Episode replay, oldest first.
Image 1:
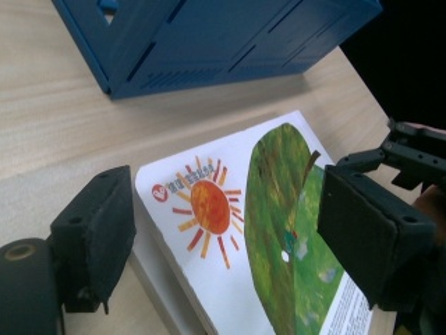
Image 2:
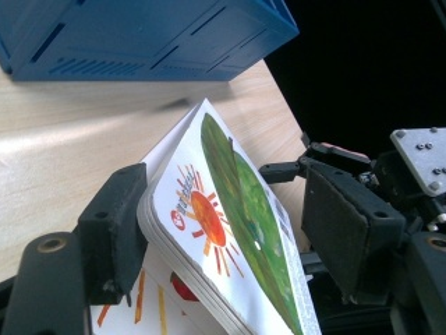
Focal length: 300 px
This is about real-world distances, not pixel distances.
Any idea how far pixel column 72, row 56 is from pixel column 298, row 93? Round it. 38 in or so.
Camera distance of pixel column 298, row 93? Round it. Pixel column 298, row 93 sits about 40 in away.
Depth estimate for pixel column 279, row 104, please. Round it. Somewhere near 20 in.
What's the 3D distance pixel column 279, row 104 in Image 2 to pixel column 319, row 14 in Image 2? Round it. Approximately 24 in.
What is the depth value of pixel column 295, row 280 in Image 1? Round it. It's roughly 6 in from the lens.
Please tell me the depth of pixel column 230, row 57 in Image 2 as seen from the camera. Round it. I'd say 10 in.
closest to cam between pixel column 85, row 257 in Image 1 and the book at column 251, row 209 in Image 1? Pixel column 85, row 257 in Image 1 is closest.
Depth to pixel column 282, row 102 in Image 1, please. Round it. That's 11 in.
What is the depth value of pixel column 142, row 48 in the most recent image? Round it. 6 in, roughly.
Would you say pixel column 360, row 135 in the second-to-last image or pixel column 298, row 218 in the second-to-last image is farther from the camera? I'd go with pixel column 360, row 135 in the second-to-last image.
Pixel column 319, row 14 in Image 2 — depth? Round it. Around 37 in.
